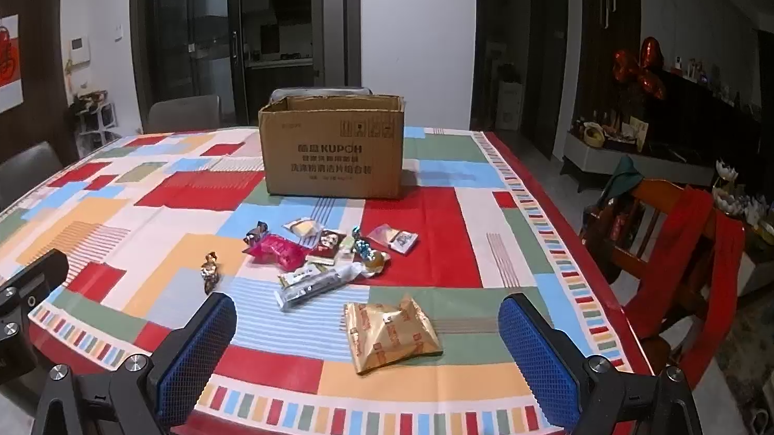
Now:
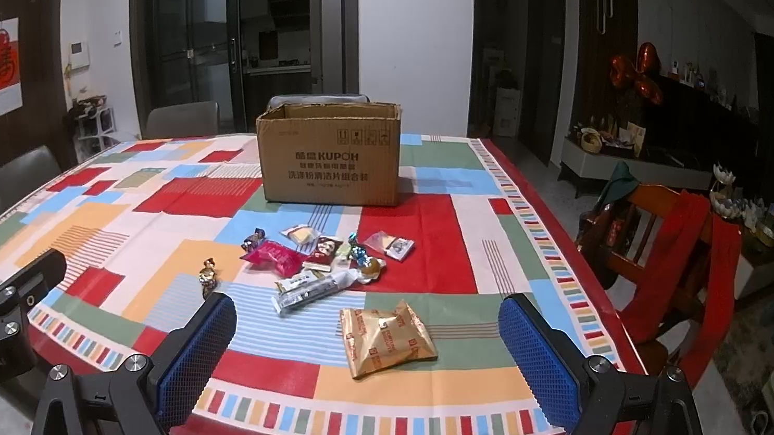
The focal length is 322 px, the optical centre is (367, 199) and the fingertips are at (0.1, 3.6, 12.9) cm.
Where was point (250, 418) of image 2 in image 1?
[253, 415]
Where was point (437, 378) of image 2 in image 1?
[442, 373]
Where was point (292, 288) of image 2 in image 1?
[296, 282]
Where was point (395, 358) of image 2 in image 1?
[400, 353]
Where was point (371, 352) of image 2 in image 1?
[375, 346]
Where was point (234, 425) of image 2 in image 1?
[236, 422]
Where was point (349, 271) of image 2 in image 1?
[352, 265]
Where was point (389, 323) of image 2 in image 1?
[393, 317]
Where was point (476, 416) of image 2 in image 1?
[481, 411]
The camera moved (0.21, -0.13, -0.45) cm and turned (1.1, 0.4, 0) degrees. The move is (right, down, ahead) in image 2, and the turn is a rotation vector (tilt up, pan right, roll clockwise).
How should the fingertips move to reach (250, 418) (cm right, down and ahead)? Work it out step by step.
In image 1: (253, 415)
Lens distortion: too large to triangulate
Depth by eye ≈ 21.2 cm
Right of the camera ≈ -9.9 cm
Down from the camera ≈ 18.5 cm
Offset = (right, down, depth) - fingertips = (-9.9, 18.5, 21.2) - (0.1, 3.6, 12.9) = (-10.0, 14.9, 8.3) cm
Would closing now pinch that exact spot? no
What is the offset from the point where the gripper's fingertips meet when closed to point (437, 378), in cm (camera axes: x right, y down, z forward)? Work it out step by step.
In image 1: (442, 373)
Lens distortion: too large to triangulate
Depth by eye ≈ 25.3 cm
Right of the camera ≈ 6.4 cm
Down from the camera ≈ 16.2 cm
Offset = (right, down, depth) - fingertips = (6.4, 16.2, 25.3) - (0.1, 3.6, 12.9) = (6.3, 12.6, 12.4) cm
Would closing now pinch that exact spot? no
